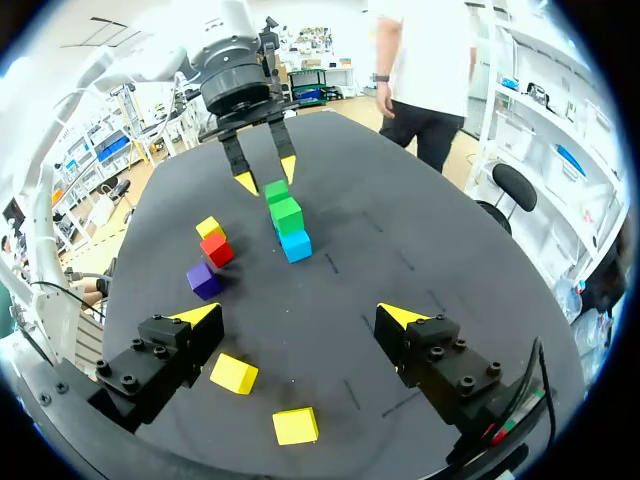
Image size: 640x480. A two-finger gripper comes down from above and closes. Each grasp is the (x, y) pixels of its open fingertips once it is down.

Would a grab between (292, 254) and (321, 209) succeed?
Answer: No

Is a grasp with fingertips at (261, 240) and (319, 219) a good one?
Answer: Yes

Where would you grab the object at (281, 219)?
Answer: [[271, 238], [311, 223]]

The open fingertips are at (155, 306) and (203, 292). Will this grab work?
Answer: No

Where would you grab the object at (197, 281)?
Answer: [[191, 294], [224, 274]]

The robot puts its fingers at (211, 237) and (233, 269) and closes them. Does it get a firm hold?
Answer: No

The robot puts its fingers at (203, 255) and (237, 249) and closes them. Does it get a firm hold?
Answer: Yes

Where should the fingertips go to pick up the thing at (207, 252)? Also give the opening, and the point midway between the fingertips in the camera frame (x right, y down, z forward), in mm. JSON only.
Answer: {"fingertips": [[204, 264], [234, 242]], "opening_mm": 53, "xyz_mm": [-119, 28, 272]}

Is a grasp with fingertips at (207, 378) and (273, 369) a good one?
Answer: Yes

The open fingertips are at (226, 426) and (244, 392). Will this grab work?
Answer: No

